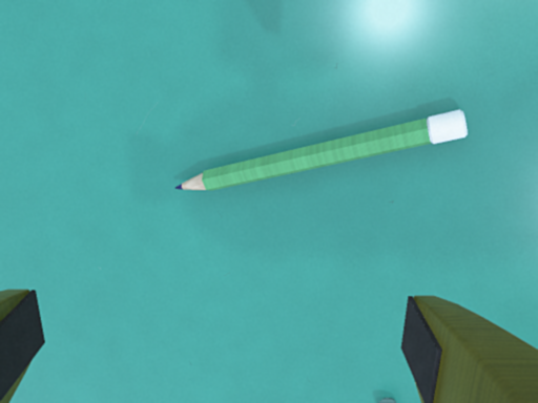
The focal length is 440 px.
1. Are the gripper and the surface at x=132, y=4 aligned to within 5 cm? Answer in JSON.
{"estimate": false}
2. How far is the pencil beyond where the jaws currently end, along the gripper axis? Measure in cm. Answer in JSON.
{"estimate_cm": 10.0}
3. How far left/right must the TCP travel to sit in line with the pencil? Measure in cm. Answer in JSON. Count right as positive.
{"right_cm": 3.8}
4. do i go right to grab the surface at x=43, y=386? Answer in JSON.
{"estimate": false}
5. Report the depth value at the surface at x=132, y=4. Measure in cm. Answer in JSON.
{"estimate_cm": 19.5}
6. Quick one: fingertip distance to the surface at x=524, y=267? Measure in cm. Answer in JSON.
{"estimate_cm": 16.0}
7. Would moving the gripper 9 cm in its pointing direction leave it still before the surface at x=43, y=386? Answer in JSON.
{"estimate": true}
